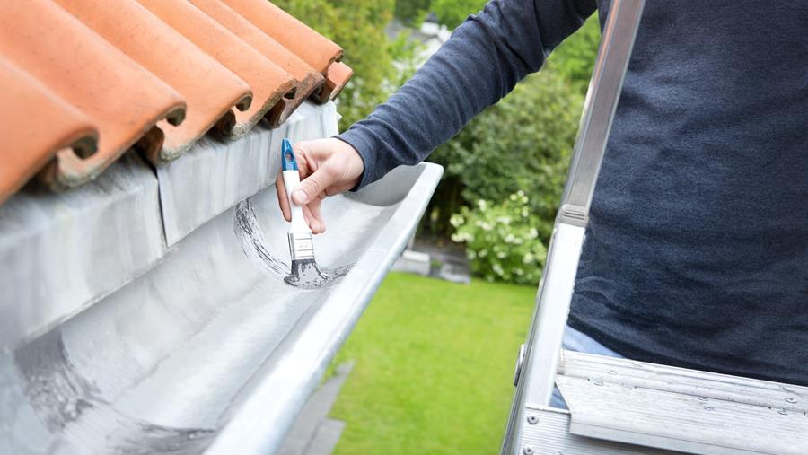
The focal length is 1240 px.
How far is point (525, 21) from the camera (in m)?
1.88
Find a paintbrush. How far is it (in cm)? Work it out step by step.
Pixel: (299, 229)
Edges: (285, 139), (308, 286)
Span in pixels = √((308 − 285)² + (286 − 139)²) = 149 px
True span ≈ 19.5 cm
Distance = focal length × true span ÷ span in pixels = 1240 × 19.5 ÷ 149 = 162.3 cm
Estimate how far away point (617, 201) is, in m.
1.77
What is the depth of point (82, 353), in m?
1.24
